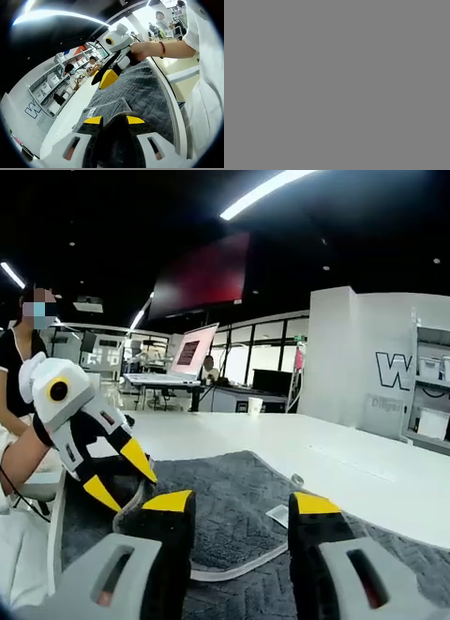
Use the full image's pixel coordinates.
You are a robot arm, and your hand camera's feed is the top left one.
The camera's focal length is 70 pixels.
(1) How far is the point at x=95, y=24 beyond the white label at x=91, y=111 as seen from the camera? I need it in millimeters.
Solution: 3031
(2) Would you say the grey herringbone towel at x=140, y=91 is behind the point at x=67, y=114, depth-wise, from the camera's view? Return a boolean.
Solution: False
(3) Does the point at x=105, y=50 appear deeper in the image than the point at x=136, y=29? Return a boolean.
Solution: False
